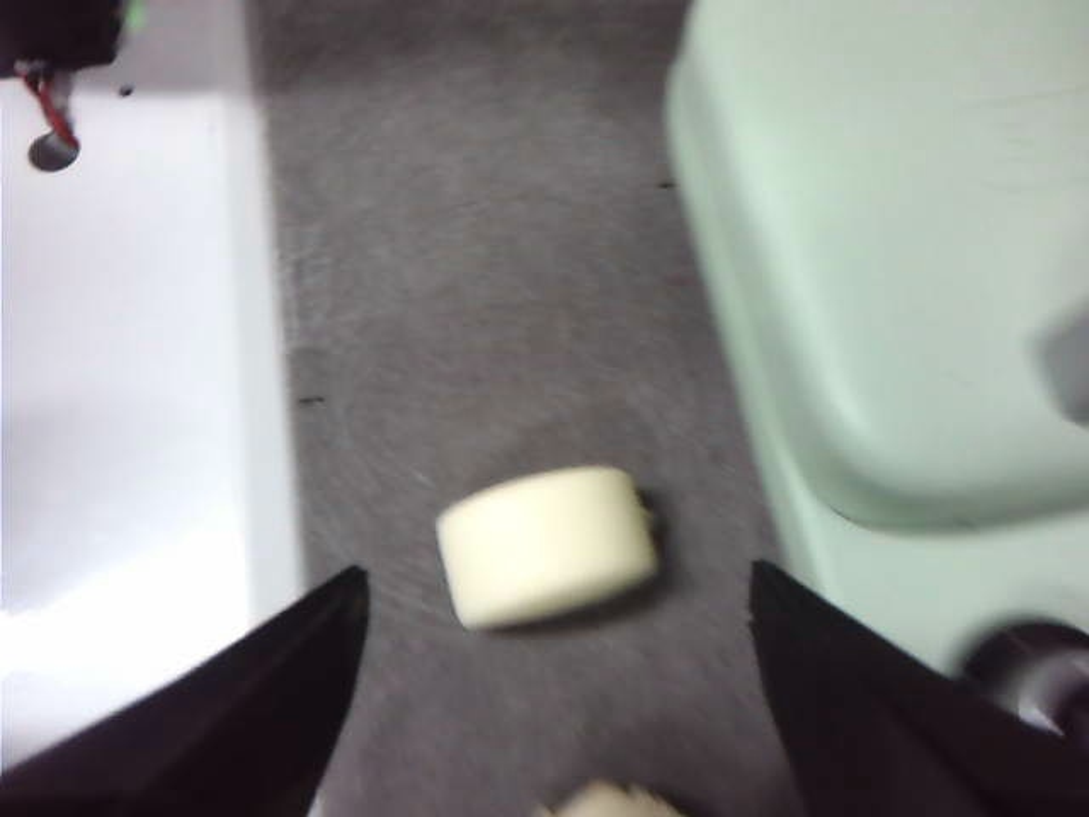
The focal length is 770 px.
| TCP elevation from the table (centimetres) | 13.0 |
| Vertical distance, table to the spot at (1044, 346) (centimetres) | 9.6 |
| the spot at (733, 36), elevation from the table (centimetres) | 8.8 |
